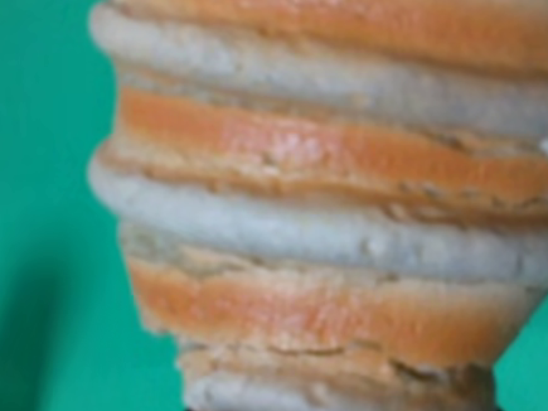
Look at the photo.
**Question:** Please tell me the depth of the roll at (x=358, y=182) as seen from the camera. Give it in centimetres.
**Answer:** 7.5 centimetres

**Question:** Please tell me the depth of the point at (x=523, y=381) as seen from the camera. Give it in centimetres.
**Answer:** 28.9 centimetres

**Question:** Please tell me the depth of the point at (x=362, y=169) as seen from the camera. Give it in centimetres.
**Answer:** 7.5 centimetres

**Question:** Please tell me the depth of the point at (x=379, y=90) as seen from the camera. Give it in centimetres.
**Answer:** 7.2 centimetres

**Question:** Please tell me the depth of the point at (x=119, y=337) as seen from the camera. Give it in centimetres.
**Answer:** 37.2 centimetres

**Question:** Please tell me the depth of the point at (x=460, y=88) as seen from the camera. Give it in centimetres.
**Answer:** 7.3 centimetres

